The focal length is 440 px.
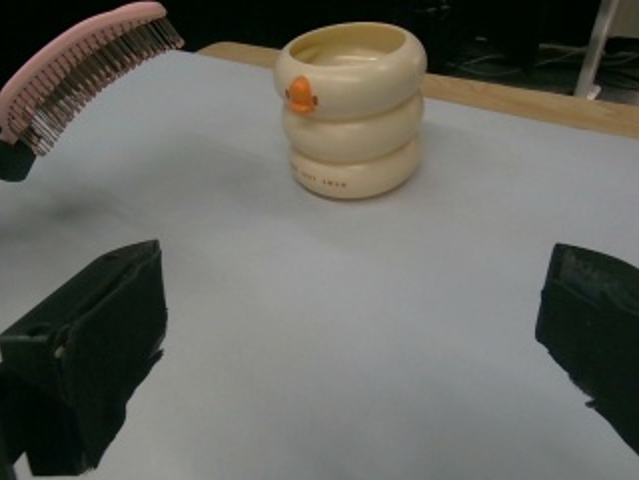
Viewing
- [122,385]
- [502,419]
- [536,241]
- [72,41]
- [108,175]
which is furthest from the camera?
[108,175]

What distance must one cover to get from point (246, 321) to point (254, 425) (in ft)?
0.21

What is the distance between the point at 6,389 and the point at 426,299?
216 millimetres

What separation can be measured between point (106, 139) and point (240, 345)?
0.32 m

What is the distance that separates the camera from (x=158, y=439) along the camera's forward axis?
204 mm

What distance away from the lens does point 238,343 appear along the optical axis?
0.787ft

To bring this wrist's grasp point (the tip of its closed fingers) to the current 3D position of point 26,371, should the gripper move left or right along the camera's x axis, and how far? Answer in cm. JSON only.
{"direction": "left", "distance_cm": 4.6}

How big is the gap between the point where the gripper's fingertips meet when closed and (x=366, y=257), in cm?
16.7

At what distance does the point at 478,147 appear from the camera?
355 millimetres

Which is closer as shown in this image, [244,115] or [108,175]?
[108,175]

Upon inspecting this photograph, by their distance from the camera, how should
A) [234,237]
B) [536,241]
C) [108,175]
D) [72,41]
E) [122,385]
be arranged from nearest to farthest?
[122,385] < [72,41] < [536,241] < [234,237] < [108,175]

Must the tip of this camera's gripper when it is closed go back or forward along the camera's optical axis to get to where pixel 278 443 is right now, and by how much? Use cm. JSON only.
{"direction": "forward", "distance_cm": 8.5}

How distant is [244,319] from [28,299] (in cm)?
15.5

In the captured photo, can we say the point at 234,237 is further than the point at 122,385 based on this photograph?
Yes

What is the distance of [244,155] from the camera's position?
1.275 ft

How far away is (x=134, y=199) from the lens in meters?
0.36

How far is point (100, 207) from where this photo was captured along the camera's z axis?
1.163ft

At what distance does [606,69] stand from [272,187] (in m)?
1.90

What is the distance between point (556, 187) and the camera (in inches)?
12.10

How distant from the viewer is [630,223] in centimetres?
27.3

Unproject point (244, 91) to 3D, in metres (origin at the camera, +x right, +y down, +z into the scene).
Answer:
(-0.086, -0.170, 0.494)

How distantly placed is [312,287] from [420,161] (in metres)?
0.14

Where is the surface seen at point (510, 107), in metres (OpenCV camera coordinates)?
(0.190, -0.132, 0.436)

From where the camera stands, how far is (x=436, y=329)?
0.23 m

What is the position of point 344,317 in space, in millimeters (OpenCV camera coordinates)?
(14, 43, 245)

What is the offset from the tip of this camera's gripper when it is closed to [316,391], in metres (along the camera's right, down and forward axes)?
(-0.007, 0.068, 0.102)
